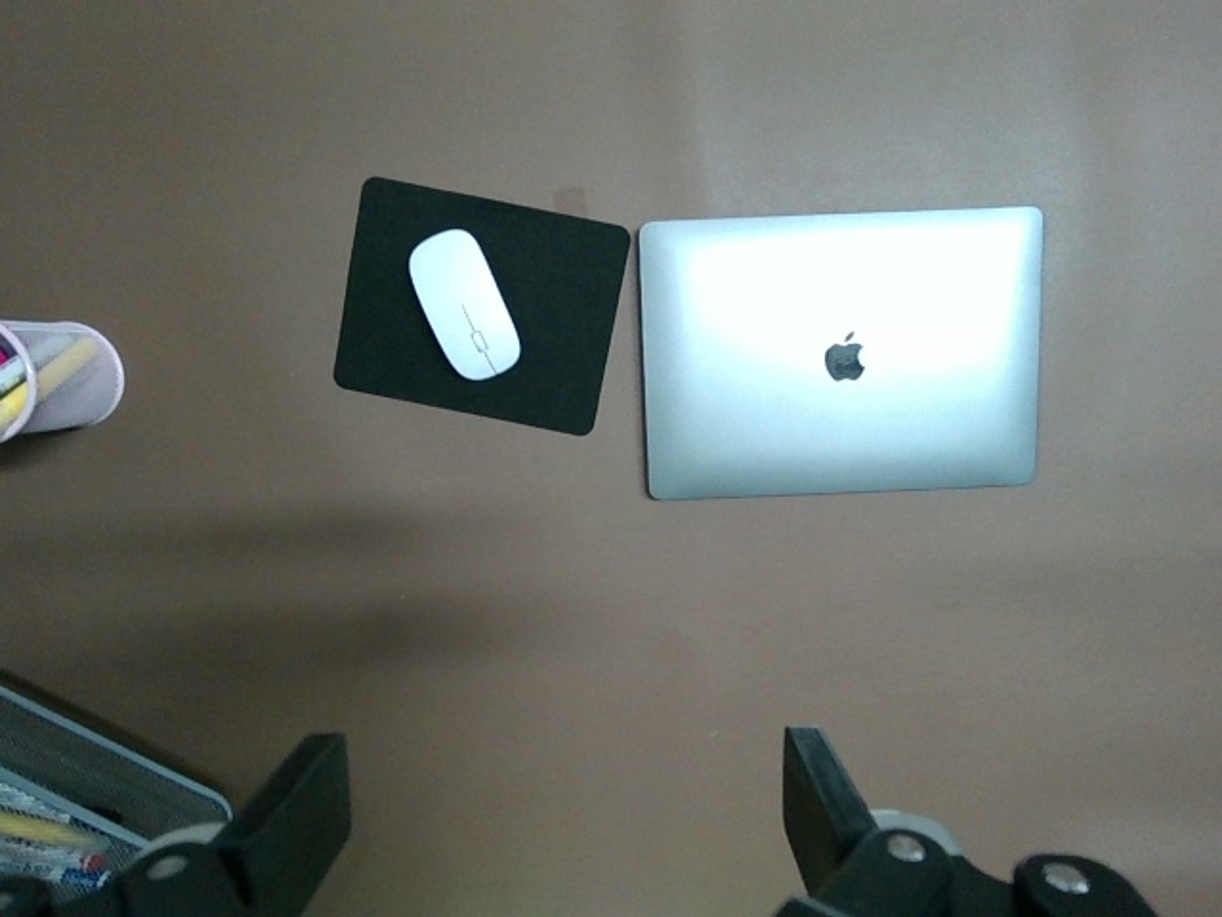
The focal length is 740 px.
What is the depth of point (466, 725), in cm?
61.1
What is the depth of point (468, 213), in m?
0.556
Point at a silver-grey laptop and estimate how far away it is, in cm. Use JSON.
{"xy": [833, 354], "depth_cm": 56.4}
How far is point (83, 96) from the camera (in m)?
0.548
